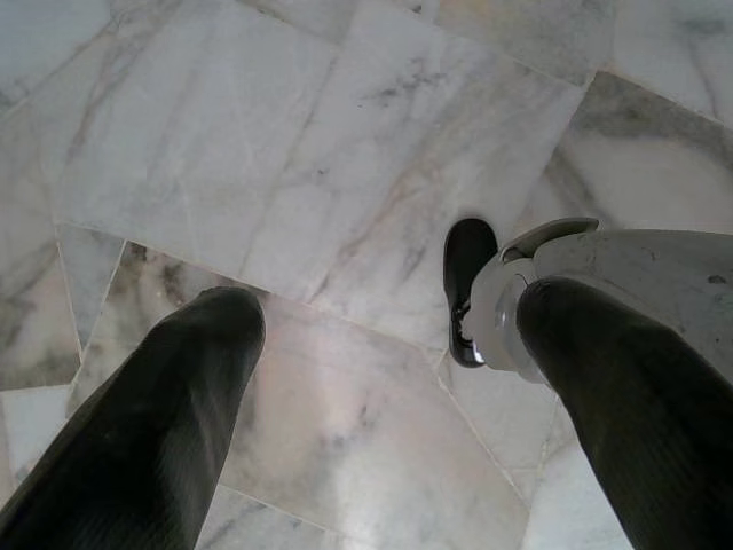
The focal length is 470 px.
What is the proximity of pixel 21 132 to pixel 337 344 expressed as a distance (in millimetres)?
543

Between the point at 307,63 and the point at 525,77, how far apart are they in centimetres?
28.4

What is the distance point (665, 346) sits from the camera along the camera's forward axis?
0.067 metres

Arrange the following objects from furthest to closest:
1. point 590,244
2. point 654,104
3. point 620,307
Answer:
1. point 654,104
2. point 590,244
3. point 620,307

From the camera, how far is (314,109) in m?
0.620

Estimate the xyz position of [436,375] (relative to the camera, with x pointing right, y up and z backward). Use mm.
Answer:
(93, -136, -642)

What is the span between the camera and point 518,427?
637 mm

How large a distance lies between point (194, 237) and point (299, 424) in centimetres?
30.6

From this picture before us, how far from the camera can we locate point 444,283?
2.036ft

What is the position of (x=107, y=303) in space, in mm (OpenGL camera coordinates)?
(-383, -38, -674)

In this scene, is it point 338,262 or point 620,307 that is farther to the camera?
point 338,262

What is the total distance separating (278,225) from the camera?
642mm

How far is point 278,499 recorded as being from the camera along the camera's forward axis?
68.7 cm

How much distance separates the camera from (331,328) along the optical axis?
2.139 feet

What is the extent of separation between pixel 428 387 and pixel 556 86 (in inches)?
16.95

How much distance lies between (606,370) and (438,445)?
0.622 meters

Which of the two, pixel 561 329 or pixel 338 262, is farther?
pixel 338 262

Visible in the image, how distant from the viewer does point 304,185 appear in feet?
2.076

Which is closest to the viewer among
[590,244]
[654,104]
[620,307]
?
[620,307]

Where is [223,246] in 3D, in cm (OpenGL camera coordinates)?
(-20.4, 4.2, -65.1)

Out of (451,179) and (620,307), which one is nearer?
(620,307)

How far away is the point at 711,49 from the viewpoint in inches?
22.29

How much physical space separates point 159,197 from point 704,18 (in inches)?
29.03
